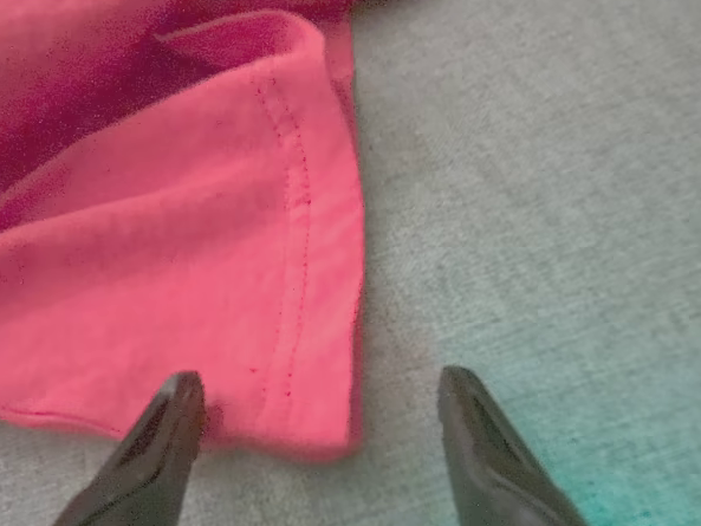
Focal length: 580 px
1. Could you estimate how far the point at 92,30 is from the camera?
5.8 inches.
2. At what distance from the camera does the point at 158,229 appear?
5.2 inches.
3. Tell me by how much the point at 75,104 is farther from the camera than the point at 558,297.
1.5 inches.
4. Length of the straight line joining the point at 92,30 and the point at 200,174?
1.7 inches.
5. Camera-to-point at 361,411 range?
4.2 inches.
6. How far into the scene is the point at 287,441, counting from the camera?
4.0 inches.
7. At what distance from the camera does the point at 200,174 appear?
5.6 inches.
